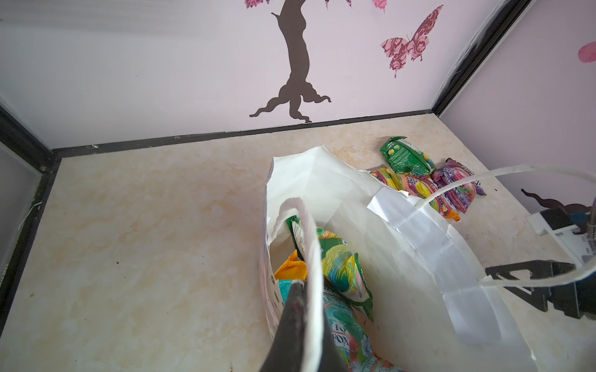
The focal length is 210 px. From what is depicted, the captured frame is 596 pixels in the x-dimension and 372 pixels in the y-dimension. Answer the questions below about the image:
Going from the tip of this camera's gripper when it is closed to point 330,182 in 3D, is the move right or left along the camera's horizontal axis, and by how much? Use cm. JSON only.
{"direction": "right", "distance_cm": 3.8}

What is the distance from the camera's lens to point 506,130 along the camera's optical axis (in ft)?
2.170

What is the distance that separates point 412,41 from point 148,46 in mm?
657

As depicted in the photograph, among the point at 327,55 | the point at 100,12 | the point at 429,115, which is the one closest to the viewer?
the point at 100,12

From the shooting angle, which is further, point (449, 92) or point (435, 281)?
point (449, 92)

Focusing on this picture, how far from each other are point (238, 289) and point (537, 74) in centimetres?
92.0

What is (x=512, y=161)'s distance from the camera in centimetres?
65.9

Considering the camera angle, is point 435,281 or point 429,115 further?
point 429,115

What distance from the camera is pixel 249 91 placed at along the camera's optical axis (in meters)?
0.530

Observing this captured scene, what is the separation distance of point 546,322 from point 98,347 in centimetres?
79.5

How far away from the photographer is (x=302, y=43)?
1.618 feet

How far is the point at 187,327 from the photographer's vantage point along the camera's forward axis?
323mm

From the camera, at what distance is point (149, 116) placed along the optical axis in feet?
1.582

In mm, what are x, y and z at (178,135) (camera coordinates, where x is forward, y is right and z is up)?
(541, -315, 108)

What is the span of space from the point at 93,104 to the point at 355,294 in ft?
1.942

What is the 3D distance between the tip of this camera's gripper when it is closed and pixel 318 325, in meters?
0.029

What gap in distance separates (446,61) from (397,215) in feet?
2.407

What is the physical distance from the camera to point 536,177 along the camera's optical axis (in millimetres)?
617

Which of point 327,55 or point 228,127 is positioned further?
point 228,127

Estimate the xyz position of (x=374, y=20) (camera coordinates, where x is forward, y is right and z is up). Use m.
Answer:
(0.515, 0.186, 0.369)

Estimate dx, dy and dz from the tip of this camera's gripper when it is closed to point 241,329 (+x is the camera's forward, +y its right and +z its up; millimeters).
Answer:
(238, -94, -177)

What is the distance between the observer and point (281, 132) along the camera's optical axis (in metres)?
0.597

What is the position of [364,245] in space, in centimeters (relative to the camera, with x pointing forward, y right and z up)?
(29.1, 9.1, -8.7)

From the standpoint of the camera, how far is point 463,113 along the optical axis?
76.8 cm

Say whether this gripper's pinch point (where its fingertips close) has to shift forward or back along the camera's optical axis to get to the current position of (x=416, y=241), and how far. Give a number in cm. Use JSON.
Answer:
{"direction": "forward", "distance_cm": 13.6}

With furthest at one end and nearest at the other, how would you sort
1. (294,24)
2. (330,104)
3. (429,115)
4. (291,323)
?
(429,115) → (330,104) → (294,24) → (291,323)

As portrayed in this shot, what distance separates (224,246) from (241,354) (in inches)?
6.41
